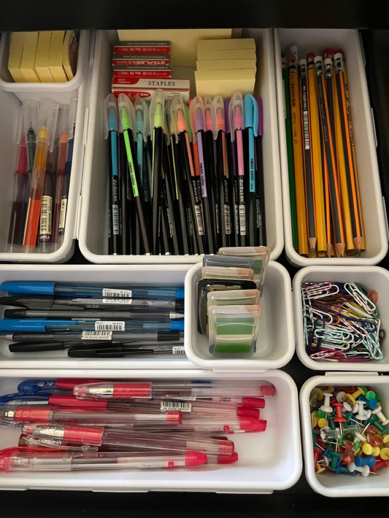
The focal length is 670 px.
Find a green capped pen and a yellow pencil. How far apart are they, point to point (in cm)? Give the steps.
Green capped pen: pixel (133, 166), depth ≈ 59.9 cm
Yellow pencil: pixel (316, 155), depth ≈ 60.1 cm
Difference across the image ≈ 16.3 cm
Depth difference = 60.1 − 59.9 = 0.2 cm
Total distance = √(difference across the image² + depth difference²) = √(16.3² + 0.2²) = 16.3 cm
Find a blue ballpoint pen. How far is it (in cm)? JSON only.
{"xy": [251, 165], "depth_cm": 59.7}
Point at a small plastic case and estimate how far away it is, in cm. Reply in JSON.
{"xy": [217, 287], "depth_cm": 51.8}
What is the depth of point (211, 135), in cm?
61.6
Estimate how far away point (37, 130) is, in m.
0.621
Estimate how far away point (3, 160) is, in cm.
60.5
